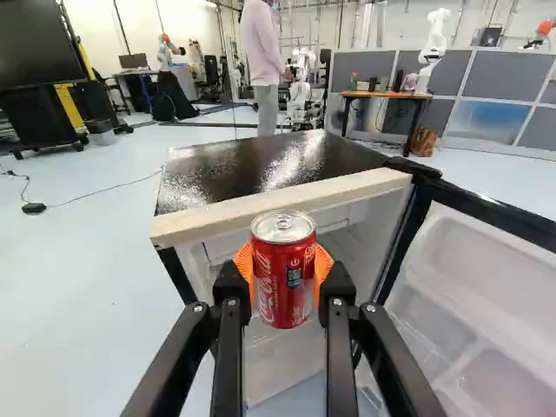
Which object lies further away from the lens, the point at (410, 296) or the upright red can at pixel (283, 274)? The point at (410, 296)
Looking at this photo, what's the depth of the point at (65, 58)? 237.9 centimeters
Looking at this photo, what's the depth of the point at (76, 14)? 408.1 centimeters
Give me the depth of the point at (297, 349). 70.9 centimeters
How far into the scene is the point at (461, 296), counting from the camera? 35.3 centimeters
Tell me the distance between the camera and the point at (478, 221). 31.7 centimeters
